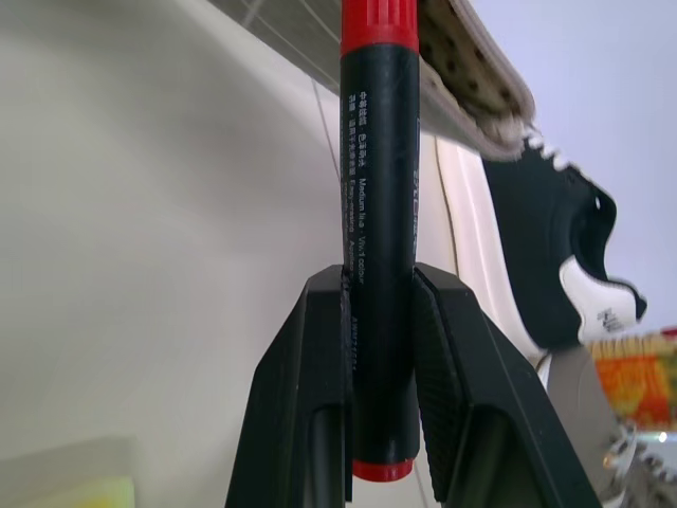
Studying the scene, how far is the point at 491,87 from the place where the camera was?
11.9 centimetres

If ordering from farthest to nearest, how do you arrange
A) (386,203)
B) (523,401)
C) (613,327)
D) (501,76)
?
(613,327) > (501,76) > (386,203) > (523,401)

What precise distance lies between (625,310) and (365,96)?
293mm

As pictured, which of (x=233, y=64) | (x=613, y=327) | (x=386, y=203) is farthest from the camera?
(x=613, y=327)

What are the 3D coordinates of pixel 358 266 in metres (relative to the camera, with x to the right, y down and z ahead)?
(0.005, 0.003, 0.088)

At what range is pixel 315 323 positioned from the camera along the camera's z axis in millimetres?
71

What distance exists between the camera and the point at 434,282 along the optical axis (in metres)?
0.082

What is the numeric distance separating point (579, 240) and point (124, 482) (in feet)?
1.028

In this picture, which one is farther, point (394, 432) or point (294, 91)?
point (294, 91)

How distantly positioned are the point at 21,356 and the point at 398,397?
0.354 feet

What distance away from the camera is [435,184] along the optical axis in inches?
13.90

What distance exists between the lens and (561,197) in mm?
304

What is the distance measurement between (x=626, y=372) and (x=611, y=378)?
0.014 meters

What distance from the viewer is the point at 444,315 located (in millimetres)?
71

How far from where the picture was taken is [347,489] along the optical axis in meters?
0.065

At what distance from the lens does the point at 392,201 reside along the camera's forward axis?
8.6 centimetres

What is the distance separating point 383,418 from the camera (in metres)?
0.088

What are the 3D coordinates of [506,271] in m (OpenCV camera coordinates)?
(0.125, 0.013, 0.303)

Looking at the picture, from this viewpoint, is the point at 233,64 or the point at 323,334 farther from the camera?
the point at 233,64

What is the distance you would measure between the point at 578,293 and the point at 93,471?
289 mm

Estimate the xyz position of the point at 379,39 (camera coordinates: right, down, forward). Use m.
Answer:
(0.009, -0.043, 0.084)

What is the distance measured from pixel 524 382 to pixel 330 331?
30 millimetres
